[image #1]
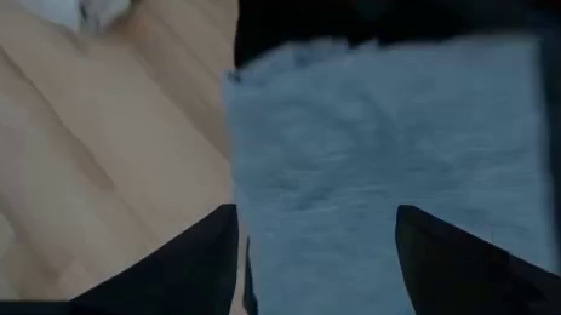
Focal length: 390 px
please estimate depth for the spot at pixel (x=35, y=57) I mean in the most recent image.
48.1cm.
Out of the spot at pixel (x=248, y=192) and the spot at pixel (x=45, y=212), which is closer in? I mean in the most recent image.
The spot at pixel (x=248, y=192).
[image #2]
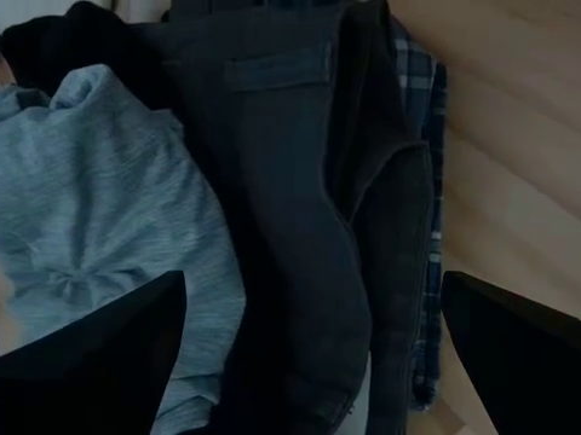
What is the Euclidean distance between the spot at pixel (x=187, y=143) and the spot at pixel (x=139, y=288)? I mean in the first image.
36.6cm.
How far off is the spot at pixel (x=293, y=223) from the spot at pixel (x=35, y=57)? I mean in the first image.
42.6cm.
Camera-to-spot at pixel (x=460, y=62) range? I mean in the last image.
22.1cm.
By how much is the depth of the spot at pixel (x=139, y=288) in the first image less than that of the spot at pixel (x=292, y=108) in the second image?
9.7cm.
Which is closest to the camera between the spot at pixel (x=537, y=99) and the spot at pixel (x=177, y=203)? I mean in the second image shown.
The spot at pixel (x=177, y=203).
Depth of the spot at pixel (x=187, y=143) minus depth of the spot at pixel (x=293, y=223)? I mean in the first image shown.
18.0cm.
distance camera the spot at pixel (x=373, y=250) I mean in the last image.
18.3cm.
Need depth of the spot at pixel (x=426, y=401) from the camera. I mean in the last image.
22.1cm.
